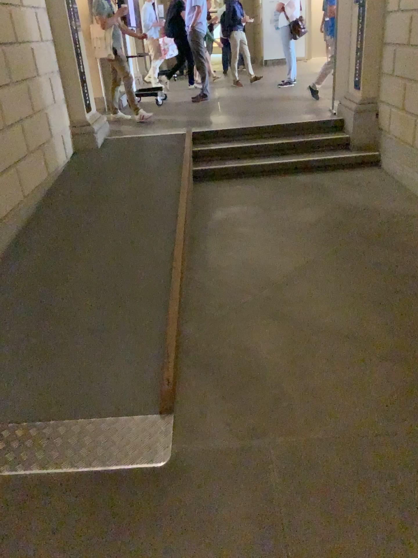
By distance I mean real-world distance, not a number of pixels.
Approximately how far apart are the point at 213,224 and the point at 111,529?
9.09ft

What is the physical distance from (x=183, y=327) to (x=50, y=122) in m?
2.85

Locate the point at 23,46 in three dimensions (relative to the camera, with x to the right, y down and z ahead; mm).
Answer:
(-1539, -1897, 3871)

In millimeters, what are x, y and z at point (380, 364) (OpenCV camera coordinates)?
(827, 435, 2215)

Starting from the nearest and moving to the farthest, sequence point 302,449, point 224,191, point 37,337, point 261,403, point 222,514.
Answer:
1. point 222,514
2. point 302,449
3. point 261,403
4. point 37,337
5. point 224,191

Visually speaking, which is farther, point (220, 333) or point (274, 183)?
point (274, 183)

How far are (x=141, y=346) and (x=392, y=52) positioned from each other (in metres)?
4.00

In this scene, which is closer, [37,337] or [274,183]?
[37,337]

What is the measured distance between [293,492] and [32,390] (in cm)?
128

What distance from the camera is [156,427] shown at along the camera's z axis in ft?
6.41

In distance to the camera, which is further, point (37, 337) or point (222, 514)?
point (37, 337)

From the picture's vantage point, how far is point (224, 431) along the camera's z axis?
1917 millimetres

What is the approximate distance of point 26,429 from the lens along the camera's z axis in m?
1.98

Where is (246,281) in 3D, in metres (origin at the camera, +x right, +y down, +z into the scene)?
(0.25, 0.05, 3.05)

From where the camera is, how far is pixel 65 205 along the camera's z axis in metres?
4.02

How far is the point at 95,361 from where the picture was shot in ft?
7.62

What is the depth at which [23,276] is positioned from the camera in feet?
10.1

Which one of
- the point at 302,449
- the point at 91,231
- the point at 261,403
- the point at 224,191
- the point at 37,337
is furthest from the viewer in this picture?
the point at 224,191

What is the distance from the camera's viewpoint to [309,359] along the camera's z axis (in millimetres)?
2285

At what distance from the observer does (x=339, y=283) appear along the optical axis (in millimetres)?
2934

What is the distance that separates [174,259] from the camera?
310 cm

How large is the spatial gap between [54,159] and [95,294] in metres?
2.20

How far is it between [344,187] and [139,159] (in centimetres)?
214
